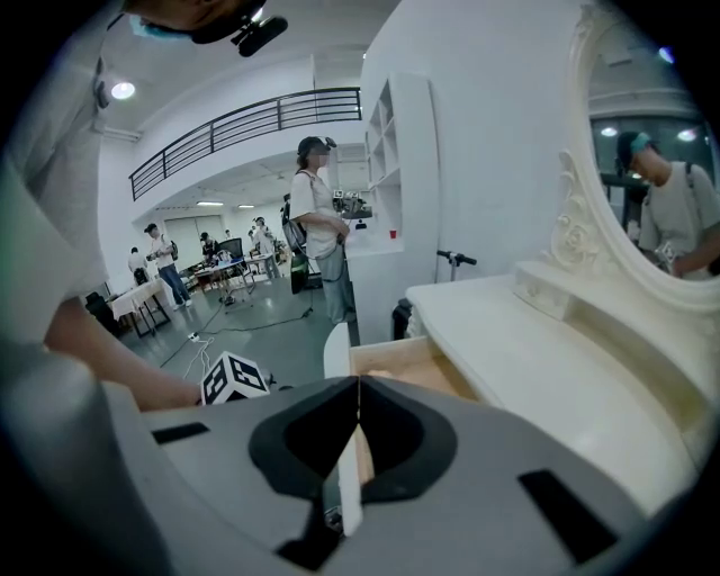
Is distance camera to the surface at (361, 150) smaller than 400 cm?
Yes

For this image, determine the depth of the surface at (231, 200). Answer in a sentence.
From the viewpoint of this photo, the surface at (231, 200) is 337.5 cm away.

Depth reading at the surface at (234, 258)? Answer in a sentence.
Looking through the camera, the surface at (234, 258) is about 231.3 cm away.

